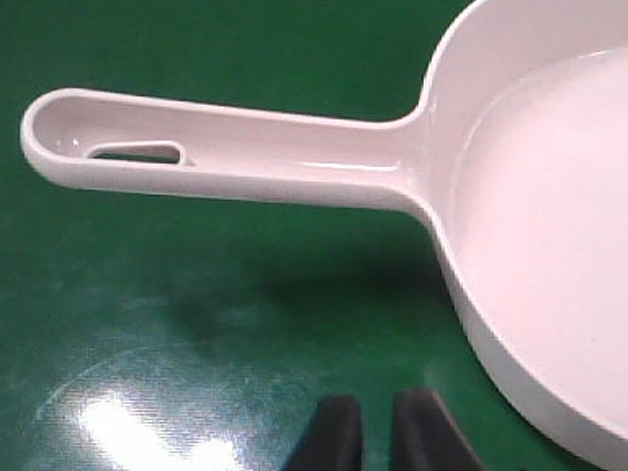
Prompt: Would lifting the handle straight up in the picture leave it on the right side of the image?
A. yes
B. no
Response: B.

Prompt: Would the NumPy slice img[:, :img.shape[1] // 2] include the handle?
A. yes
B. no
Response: A.

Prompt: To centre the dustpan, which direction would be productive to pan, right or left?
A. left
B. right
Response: B.

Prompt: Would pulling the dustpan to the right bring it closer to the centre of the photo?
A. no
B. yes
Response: A.

